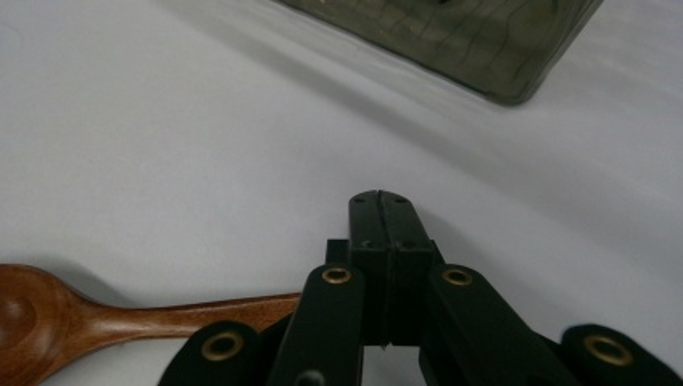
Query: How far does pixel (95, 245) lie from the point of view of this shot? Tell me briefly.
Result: I'd say 11.8 centimetres.
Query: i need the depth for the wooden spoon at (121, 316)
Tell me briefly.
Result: Roughly 10.3 centimetres from the viewpoint.
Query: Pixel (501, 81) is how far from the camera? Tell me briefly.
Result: About 12.1 centimetres.
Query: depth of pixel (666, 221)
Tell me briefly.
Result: 10.7 centimetres.
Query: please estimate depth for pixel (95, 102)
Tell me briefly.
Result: The camera is 14.1 centimetres from pixel (95, 102).
